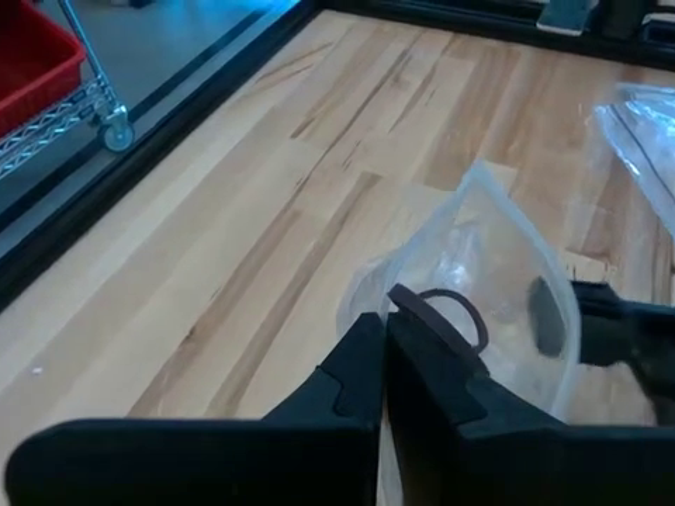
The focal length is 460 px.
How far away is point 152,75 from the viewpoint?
6.863 ft

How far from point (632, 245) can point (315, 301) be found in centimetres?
24.9

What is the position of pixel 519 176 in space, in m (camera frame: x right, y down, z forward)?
(0.162, -0.068, 0.404)

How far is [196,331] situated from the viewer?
323 mm

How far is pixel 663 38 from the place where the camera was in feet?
1.677

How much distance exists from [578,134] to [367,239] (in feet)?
0.796

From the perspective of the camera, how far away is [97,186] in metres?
0.405

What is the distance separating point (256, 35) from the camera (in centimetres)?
54.9

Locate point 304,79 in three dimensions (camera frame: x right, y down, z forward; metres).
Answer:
(-0.038, -0.199, 0.523)

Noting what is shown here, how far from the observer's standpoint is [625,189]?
1.270 ft

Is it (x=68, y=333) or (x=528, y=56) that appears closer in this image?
(x=68, y=333)

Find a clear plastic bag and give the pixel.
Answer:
[491,304]

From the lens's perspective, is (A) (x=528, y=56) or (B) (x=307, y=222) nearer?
(B) (x=307, y=222)

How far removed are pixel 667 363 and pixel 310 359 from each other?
0.198m

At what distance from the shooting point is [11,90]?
133.9cm

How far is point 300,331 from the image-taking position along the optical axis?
31.9 centimetres

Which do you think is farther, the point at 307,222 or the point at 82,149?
the point at 82,149

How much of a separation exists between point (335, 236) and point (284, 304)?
0.073 m
